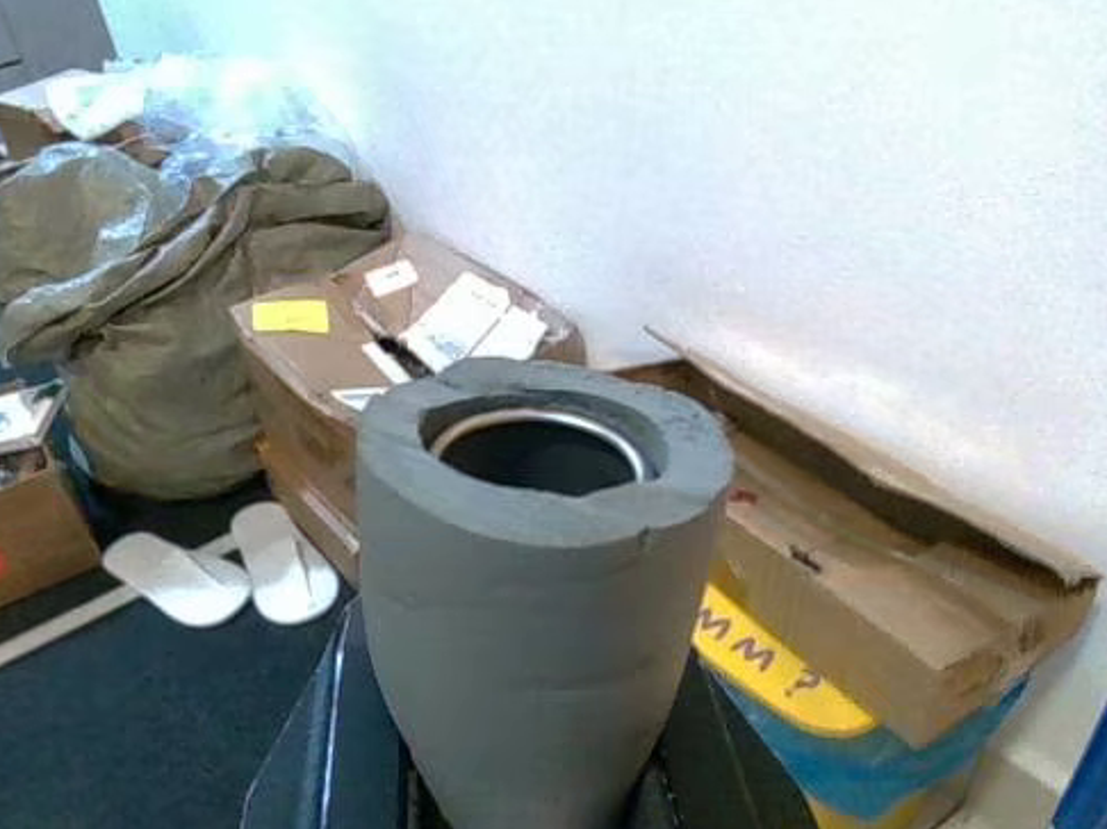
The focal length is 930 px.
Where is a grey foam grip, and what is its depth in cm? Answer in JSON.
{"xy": [531, 611], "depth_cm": 6.0}
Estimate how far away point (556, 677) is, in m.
0.06
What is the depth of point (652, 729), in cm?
7.1
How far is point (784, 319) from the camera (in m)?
0.77
